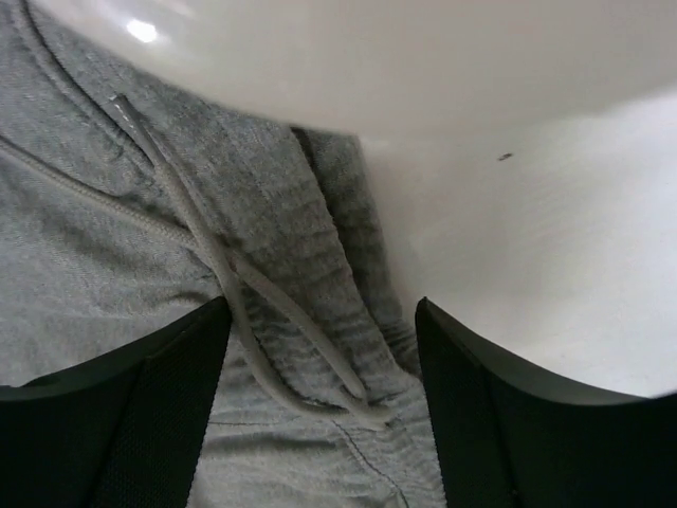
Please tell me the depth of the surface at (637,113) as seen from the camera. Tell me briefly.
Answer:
The depth is 120 mm.
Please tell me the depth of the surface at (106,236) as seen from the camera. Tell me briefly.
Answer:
The depth is 151 mm.
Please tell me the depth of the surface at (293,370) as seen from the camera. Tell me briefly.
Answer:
The depth is 169 mm.
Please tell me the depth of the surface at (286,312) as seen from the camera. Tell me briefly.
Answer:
The depth is 151 mm.
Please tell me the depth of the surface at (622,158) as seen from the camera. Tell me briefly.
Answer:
The depth is 128 mm.
